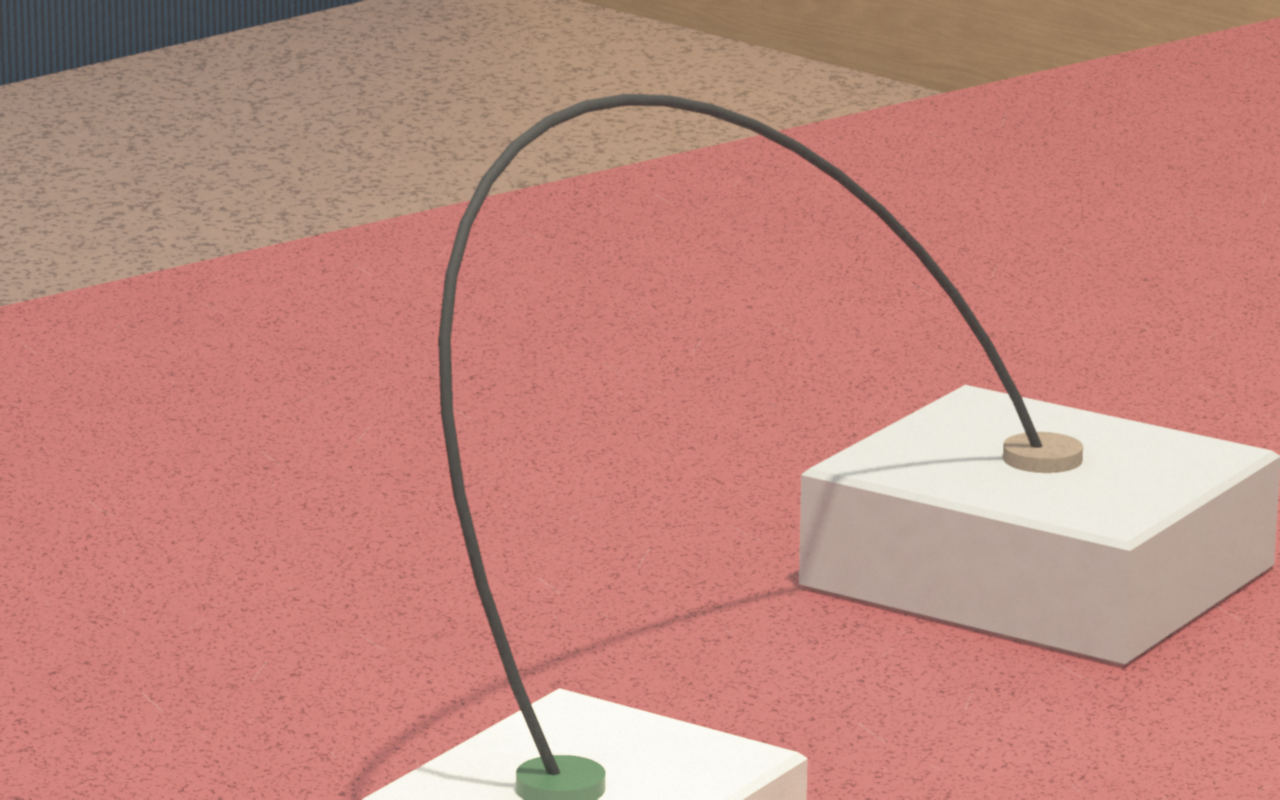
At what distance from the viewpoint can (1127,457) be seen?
1.497 meters

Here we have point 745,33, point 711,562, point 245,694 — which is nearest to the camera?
point 245,694

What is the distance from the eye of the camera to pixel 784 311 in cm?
177.1

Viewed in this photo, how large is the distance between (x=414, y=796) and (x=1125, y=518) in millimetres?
280

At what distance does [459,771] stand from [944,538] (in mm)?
229

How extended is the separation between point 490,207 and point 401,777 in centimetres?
57.5

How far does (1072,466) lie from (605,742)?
238 millimetres

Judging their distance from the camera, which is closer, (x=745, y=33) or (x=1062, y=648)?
(x=1062, y=648)

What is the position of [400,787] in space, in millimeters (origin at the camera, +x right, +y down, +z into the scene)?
(-66, 107, 1284)

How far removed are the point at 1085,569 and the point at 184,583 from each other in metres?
0.292

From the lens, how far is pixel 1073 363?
1715 mm

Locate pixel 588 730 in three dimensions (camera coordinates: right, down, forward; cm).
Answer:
(-1.5, 9.4, 132.2)

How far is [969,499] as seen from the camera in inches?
57.43

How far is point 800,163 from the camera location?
1.961 metres

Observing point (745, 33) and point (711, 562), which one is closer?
point (711, 562)

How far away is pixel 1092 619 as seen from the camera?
1.438 m

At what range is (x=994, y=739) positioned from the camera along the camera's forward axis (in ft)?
4.541

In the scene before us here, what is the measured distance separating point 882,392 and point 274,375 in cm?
22.2

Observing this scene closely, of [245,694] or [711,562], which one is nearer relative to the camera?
[245,694]

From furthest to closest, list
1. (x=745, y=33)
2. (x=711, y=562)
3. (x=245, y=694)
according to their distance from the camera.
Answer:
(x=745, y=33) → (x=711, y=562) → (x=245, y=694)

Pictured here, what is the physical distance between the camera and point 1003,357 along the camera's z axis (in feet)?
5.646

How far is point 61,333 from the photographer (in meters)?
1.739

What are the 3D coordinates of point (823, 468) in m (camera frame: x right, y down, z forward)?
(0.059, 0.022, 1.485)
